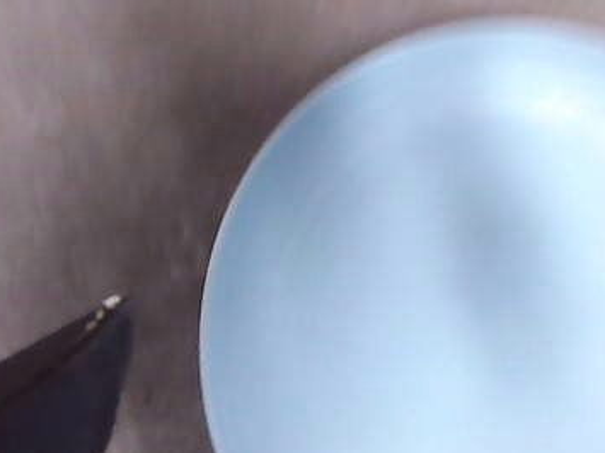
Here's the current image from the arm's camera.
end effector approach offset of the plate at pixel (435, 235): 12 centimeters
the plate left or right of hand: Right
